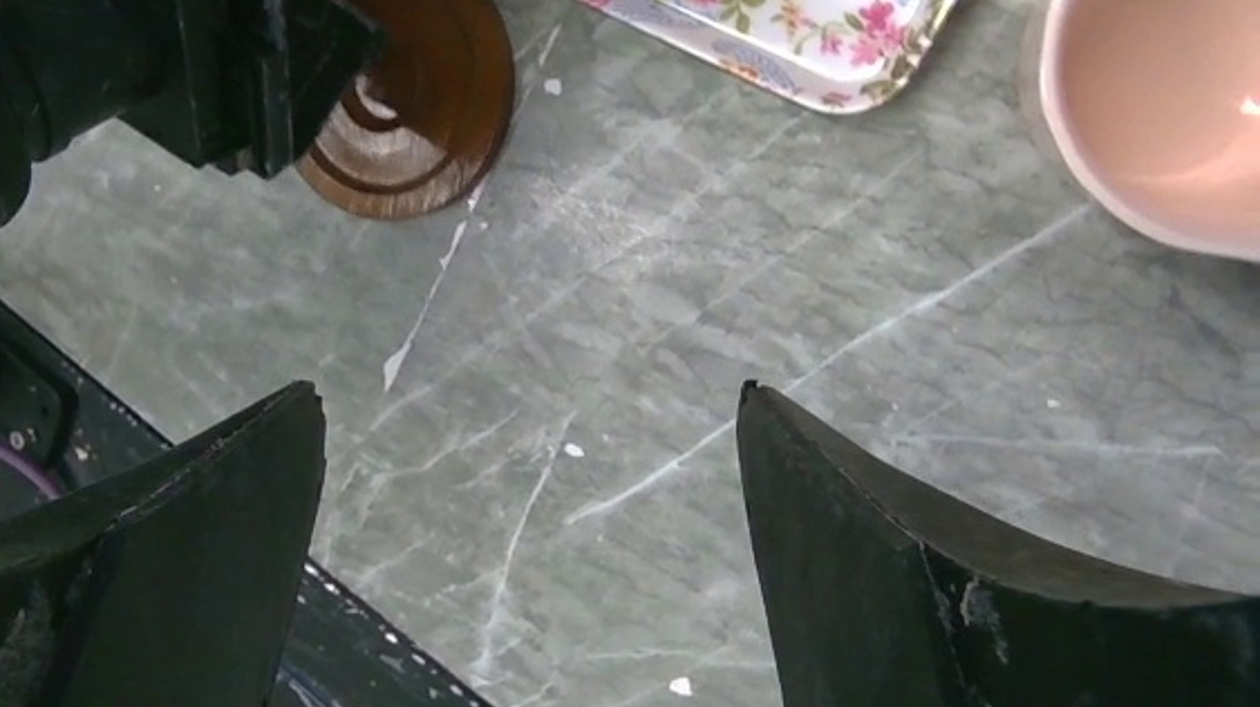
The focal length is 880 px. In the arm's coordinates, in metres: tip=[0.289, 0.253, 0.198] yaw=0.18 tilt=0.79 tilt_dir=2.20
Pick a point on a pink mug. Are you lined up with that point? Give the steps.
Pink mug: pixel (1142, 45)
Where the gripper would land if lowered vertically: (757, 263)
Offset right in the image ≈ 0.110 m
Offset up in the image ≈ 0.069 m
Image right, in the arm's axes = (cos(yaw), sin(yaw)) = (cos(0.18), sin(0.18)) = (0.984, 0.179)
Image up, in the arm's axes = (-sin(yaw), cos(yaw)) = (-0.179, 0.984)
Move = offset right * image right + offset up * image up = 0.110 * (0.984, 0.179) + 0.069 * (-0.179, 0.984) = (0.096, 0.088) m
Target = tip + move = (0.289, 0.253) + (0.096, 0.088) = (0.385, 0.341) m
Distance to move = sqrt(0.096^2 + 0.088^2) = 0.130 m
Lined up (within 0.02 m)? 0.130 >= 0.02, so no
